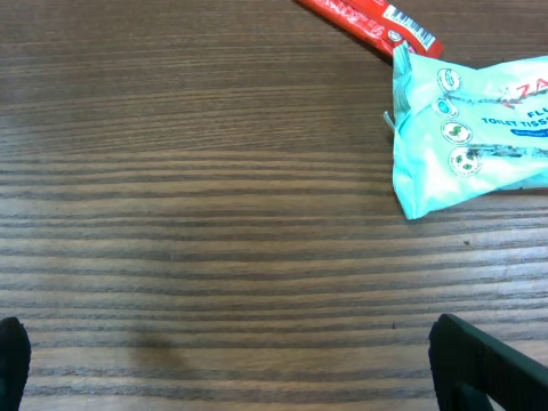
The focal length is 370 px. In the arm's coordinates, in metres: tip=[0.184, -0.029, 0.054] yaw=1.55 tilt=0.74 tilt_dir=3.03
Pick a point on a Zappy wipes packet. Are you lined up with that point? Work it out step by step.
Zappy wipes packet: at (500, 123)
Spot straight below the gripper: (221, 327)
Offset right in the image ≈ 0.129 m
Offset up in the image ≈ 0.094 m
Image right, in the arm's axes = (cos(yaw), sin(yaw)) = (cos(1.55), sin(1.55)) = (0.021, 1.000)
Image up, in the arm's axes = (-sin(yaw), cos(yaw)) = (-1.000, 0.021)
Move = offset right × image right + offset up × image up = 0.129 × (0.021, 1.000) + 0.094 × (-1.000, 0.021) = (-0.091, 0.131) m
Goal = tip + move = (0.184, -0.029) + (-0.091, 0.131) = (0.093, 0.102) m
Distance to move = √((-0.091)² + 0.131²) = 0.160 m
Lined up (within 0.02 m)? 0.160 ≥ 0.02, so no
